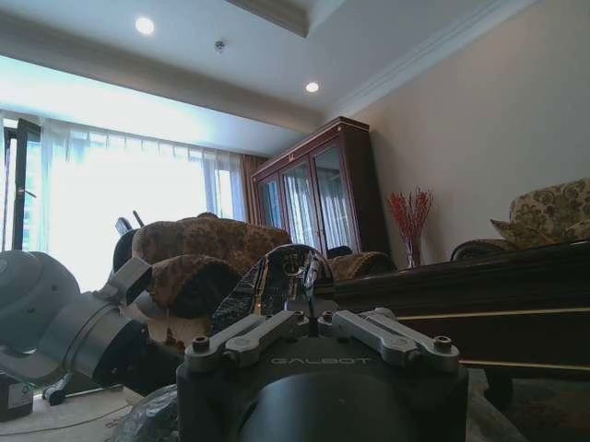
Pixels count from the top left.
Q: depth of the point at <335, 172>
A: About 11.4 feet
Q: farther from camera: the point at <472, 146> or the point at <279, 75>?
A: The point at <279, 75>
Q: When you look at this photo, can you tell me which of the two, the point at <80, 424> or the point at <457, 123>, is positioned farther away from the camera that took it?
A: The point at <457, 123>
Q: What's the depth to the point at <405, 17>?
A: About 9.3 feet
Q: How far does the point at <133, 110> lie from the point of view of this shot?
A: About 10.8 feet
